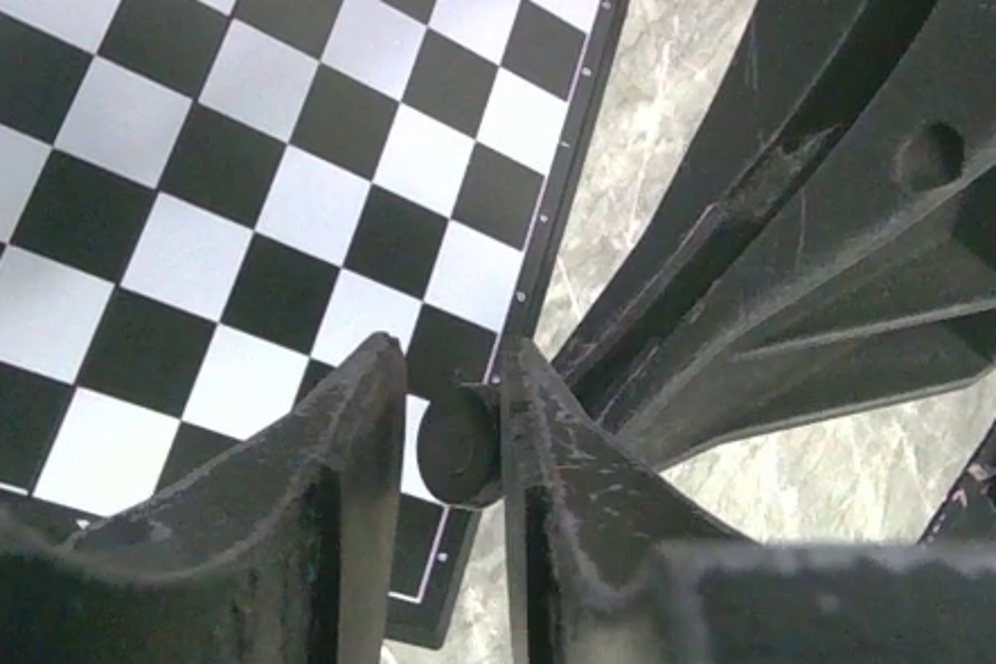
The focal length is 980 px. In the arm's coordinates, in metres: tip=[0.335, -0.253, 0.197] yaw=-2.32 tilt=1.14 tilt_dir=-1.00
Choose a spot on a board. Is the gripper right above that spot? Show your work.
Board: at (224, 167)
Where the gripper would land: (206, 386)
Offset right in the image ≈ 0.000 m
Offset up in the image ≈ 0.069 m
Image right, in the arm's axes = (cos(yaw), sin(yaw)) = (cos(-2.32), sin(-2.32)) = (-0.681, -0.732)
Image up, in the arm's axes = (-sin(yaw), cos(yaw)) = (0.732, -0.681)
Move = offset right × image right + offset up × image up = 0.000 × (-0.681, -0.732) + 0.069 × (0.732, -0.681) = (0.051, -0.047) m
Target = tip + move = (0.335, -0.253) + (0.051, -0.047) = (0.386, -0.300) m
Distance to move = √(0.051² + (-0.047)²) = 0.069 m
Lined up (within 0.02 m)? 0.069 ≥ 0.02, so no
